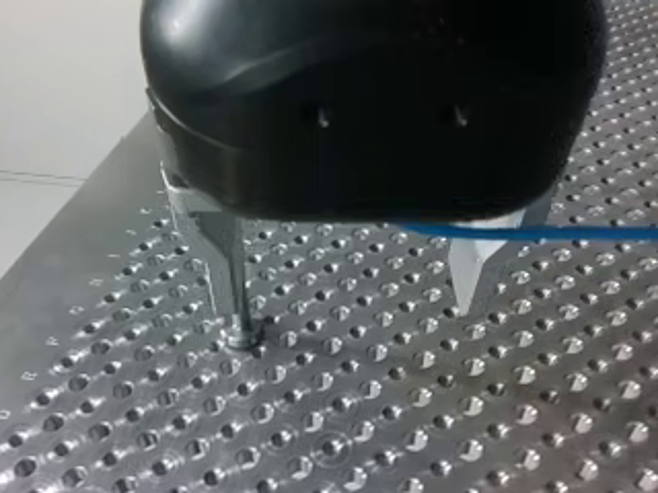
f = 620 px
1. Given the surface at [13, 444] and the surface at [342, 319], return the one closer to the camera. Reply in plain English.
The surface at [13, 444], I think.
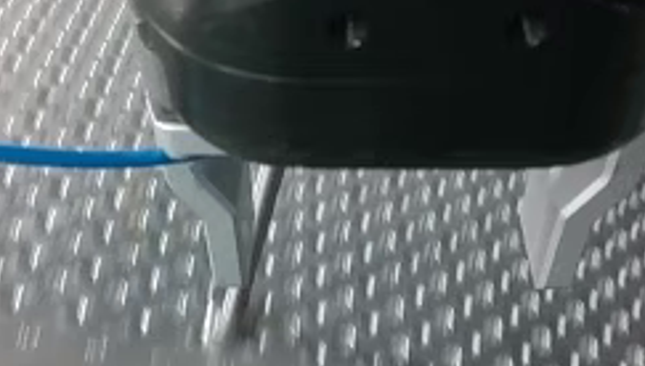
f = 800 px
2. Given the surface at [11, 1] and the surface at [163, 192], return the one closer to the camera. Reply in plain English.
The surface at [163, 192], I think.
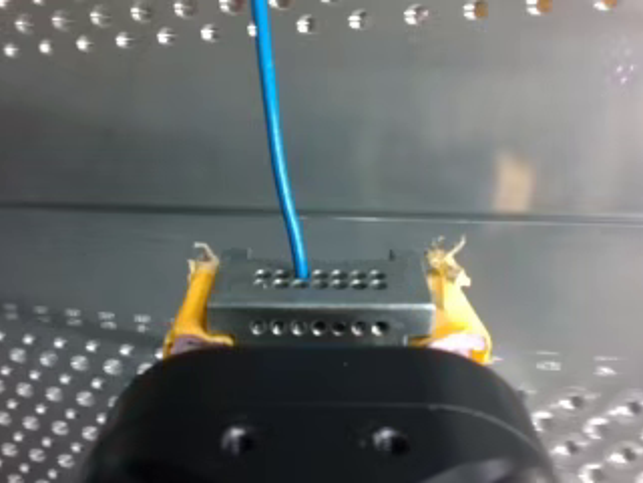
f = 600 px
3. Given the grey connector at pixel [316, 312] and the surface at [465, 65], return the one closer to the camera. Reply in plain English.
The grey connector at pixel [316, 312], I think.
